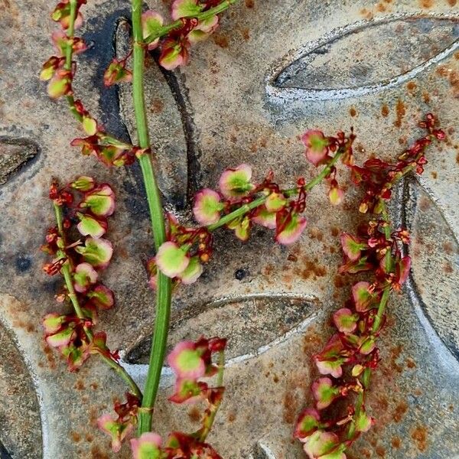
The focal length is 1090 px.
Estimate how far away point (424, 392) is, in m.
0.180
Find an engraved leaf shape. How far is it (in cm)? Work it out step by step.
Position in the image: (240, 323)
Opposite edges: (128, 353), (315, 310)
Size in the image = sqrt((315 - 128)^2 + (353 - 310)^2) = 192 px
Actual size ≈ 3.2 cm
Distance from the camera = focal length * actual size / size in the image = 1090 * 3.2 / 192 = 18.2 cm
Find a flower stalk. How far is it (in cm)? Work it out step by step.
Position in the image: (83, 316)
Opposite edges: (53, 204), (141, 398)
Size in the image = sqrt((141 - 53)^2 + (398 - 204)^2) = 213 px
Actual size ≈ 3.3 cm
Distance from the camera = focal length * actual size / size in the image = 1090 * 3.3 / 213 = 16.9 cm
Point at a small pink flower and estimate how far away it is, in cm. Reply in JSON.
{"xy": [151, 26], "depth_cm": 17.0}
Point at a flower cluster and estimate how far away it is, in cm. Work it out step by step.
Position in the image: (249, 209)
Opposite edges: (148, 268), (354, 137)
Size in the image = sqrt((354 - 148)^2 + (268 - 137)^2) = 244 px
Actual size ≈ 3.6 cm
Distance from the camera = focal length * actual size / size in the image = 1090 * 3.6 / 244 = 16.1 cm
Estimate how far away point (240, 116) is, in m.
0.180
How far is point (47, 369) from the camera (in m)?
0.179
